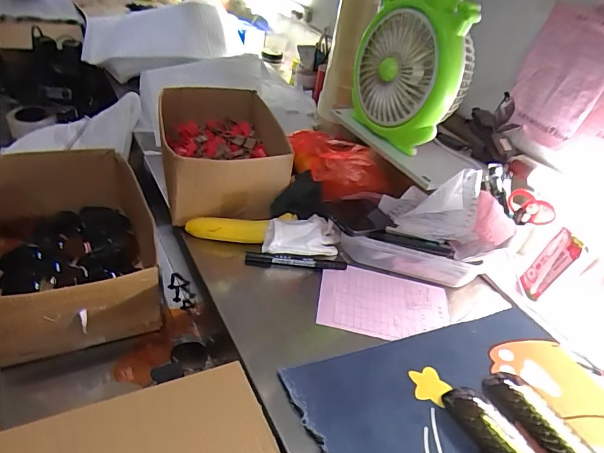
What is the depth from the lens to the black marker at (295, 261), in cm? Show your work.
Edge pixels: (244, 258), (347, 266)
True size across the line of sight ≈ 17.2 cm
Size in pixels = √((347 - 244)² + (266 - 258)²) = 103 px
Focal length ≈ 420 px
Depth = focal length · true size / size in pixels = 420 · 17.2 / 103 = 70.1 cm
